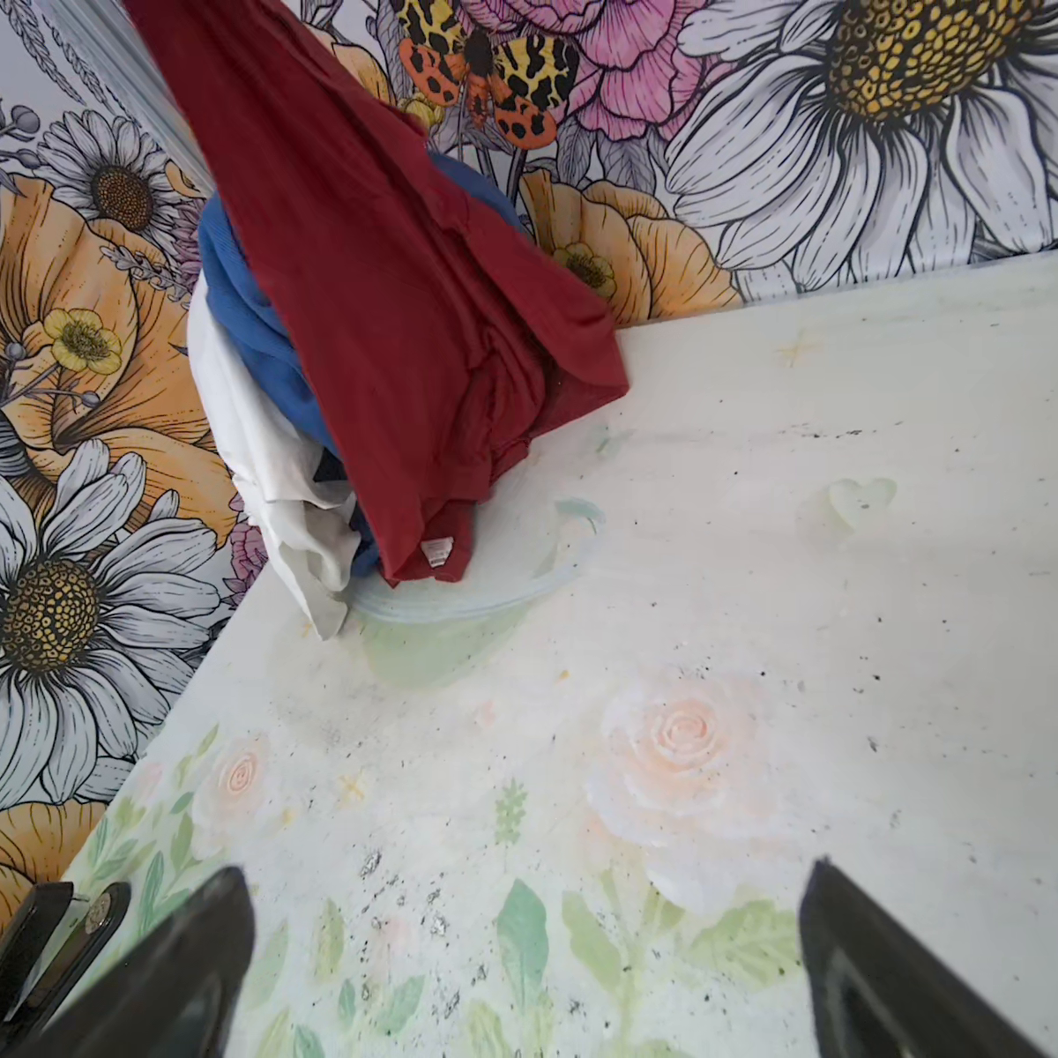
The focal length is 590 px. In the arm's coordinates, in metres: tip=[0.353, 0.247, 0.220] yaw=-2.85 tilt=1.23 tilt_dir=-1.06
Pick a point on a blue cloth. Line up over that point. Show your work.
Blue cloth: pixel (244, 302)
Where the gripper would land: (802, 1008)
Gap right in the image ≈ -0.204 m
Gap up in the image ≈ 0.357 m
Image right, in the arm's axes = (cos(yaw), sin(yaw)) = (cos(-2.85), sin(-2.85)) = (-0.958, -0.287)
Image up, in the arm's axes = (-sin(yaw), cos(yaw)) = (0.287, -0.958)
Move = gap right × image right + gap up × image up = -0.204 × (-0.958, -0.287) + 0.357 × (0.287, -0.958) = (0.298, -0.283) m
Target = tip + move = (0.353, 0.247) + (0.298, -0.283) = (0.651, -0.036) m
Distance to move = √(0.298² + (-0.283)²) = 0.411 m
Lined up before the move (within 0.02 m)? 0.411 ≥ 0.02, so no
